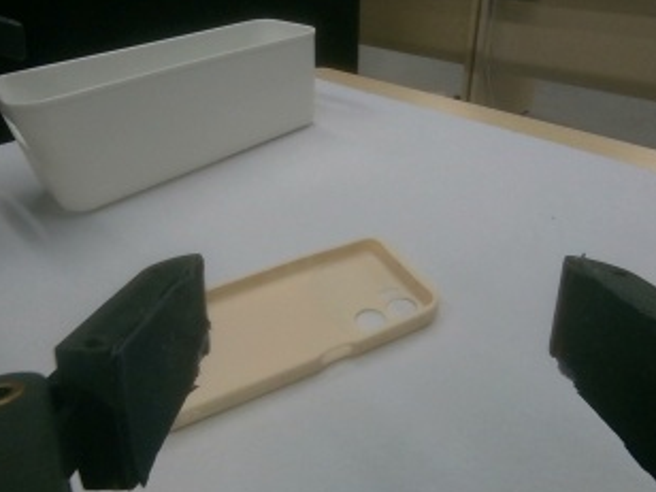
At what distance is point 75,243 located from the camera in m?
0.344

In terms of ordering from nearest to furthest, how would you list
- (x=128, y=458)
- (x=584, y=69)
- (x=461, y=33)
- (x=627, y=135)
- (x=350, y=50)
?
(x=128, y=458)
(x=350, y=50)
(x=584, y=69)
(x=461, y=33)
(x=627, y=135)

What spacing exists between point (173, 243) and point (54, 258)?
0.083m

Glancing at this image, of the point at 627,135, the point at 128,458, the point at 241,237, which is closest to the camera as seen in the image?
the point at 128,458

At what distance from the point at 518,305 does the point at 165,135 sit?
302mm

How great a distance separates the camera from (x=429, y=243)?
1.049 feet

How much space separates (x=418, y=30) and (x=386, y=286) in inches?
69.07

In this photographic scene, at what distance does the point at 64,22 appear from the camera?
0.867m

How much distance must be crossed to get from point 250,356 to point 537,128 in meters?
0.422

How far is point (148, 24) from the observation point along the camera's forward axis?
3.161 feet

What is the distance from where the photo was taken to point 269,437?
8.33 inches

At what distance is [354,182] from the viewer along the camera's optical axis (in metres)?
0.396

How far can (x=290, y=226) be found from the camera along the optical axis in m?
0.347

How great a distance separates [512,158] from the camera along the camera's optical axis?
41.4 centimetres

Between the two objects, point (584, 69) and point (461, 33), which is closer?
point (584, 69)

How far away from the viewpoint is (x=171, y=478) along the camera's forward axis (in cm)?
19.9

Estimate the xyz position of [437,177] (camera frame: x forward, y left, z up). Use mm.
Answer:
(393, -94, 58)

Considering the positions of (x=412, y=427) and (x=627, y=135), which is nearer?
(x=412, y=427)

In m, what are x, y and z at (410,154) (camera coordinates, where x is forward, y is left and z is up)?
(0.433, -0.077, 0.086)

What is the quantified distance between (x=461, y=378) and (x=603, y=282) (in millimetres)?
162

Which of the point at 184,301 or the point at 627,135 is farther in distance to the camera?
the point at 627,135

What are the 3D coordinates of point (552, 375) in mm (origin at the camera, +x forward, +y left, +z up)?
(228, -112, -65)

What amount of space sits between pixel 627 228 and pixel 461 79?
5.292ft
